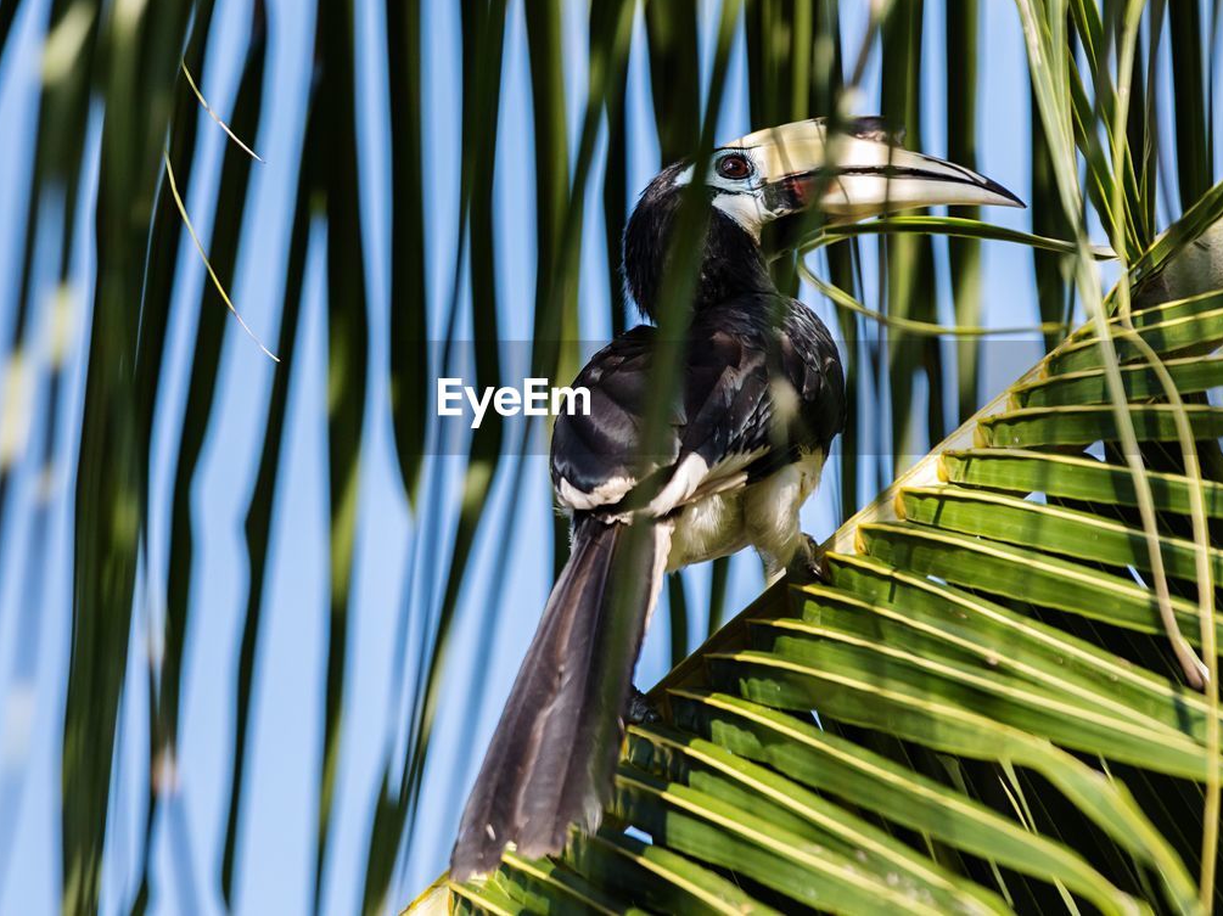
Can you estimate how far the hornbill near column 688, row 455 is from the surface at column 1087, row 684? Tell me briefly.
Best guess: 16.7 inches.
Give me the direct distance from the surface at column 106, row 33 to the surface at column 346, row 341. Tell me briefly.
Straight line: 10.3 inches.
Depth to the hornbill near column 688, row 455, please. Tell me briefly.
It's about 46.9 inches away.
Range to the surface at column 736, row 256? Tell me briefly.
Estimated at 61.3 inches.
